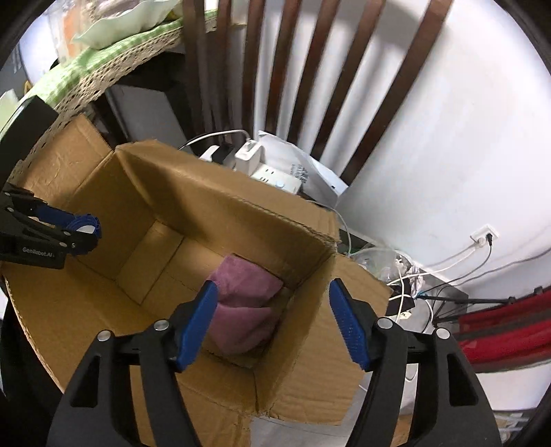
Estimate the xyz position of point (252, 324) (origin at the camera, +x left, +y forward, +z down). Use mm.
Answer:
(30, 274, 135)

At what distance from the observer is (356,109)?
271 mm

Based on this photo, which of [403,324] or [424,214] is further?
[403,324]

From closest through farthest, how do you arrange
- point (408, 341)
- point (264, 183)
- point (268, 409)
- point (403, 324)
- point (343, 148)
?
point (408, 341) → point (268, 409) → point (264, 183) → point (343, 148) → point (403, 324)

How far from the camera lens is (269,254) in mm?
264

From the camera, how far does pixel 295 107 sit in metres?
0.302

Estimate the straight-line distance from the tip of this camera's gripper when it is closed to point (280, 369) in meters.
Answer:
0.078

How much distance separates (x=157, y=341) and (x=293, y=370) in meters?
0.109

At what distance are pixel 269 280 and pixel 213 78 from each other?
1.190 feet

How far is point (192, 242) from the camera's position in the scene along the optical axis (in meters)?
0.353

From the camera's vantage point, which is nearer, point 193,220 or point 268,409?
point 268,409

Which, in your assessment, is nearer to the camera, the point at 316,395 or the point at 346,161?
the point at 316,395

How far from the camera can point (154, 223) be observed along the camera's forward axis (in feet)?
1.175

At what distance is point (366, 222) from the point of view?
697mm

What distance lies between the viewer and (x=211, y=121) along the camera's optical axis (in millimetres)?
392

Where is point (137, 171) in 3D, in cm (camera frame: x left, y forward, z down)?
(18.5, 23.7, -7.6)

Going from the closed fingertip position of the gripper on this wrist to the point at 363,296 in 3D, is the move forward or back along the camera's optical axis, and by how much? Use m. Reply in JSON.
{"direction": "forward", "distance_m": 0.045}

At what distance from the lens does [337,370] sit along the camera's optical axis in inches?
5.55

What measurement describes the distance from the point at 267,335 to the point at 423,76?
53.2cm

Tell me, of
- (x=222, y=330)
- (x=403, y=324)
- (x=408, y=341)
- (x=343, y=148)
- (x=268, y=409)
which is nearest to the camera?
(x=408, y=341)

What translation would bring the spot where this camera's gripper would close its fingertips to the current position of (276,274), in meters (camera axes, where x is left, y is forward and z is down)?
(-0.002, 0.173, 0.031)

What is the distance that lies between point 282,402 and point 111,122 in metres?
1.138

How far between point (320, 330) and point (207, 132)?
0.437 metres

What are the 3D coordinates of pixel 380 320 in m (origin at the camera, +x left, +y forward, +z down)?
(-0.043, 0.072, 0.038)

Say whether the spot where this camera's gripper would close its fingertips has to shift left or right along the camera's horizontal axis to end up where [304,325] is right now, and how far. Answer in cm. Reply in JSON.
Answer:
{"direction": "right", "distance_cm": 2.4}

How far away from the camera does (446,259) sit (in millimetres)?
608

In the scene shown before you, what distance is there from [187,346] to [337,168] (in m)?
0.369
